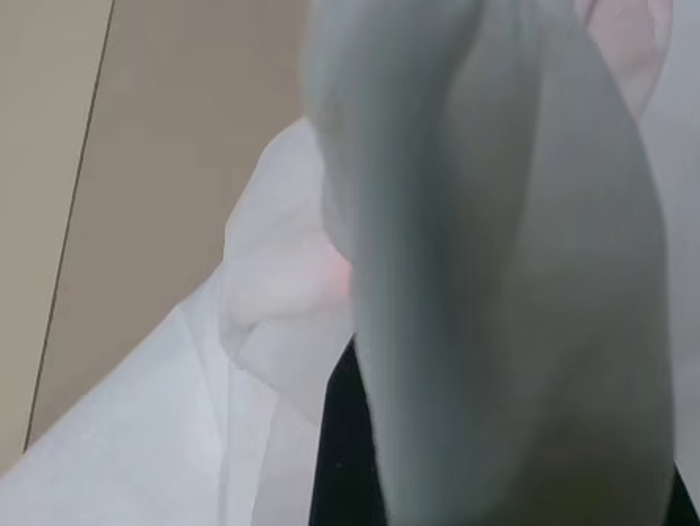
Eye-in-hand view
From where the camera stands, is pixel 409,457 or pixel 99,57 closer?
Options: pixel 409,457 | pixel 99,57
pixel 409,457
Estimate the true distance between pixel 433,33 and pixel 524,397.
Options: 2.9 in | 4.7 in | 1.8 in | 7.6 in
1.8 in
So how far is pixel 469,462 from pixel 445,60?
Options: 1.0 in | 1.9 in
1.9 in
